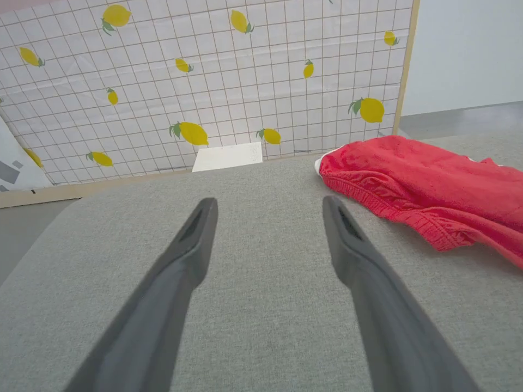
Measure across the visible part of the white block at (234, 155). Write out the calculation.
Real size ≈ 21.7 cm
Edges: (195, 160), (262, 152)
Size in the image = √((262 - 195)² + (160 - 152)²) = 67 px
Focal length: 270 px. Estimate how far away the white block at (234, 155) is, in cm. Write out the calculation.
Depth = focal length × real size / size in the image = 270 × 21.7 / 67 = 87.4 cm
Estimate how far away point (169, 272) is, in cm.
7.1
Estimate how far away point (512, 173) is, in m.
0.238
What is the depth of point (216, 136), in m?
0.879
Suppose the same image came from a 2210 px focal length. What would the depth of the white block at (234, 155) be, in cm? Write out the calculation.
Depth = focal length × real size / size in the image = 2210 × 21.7 / 67 = 715.8 cm
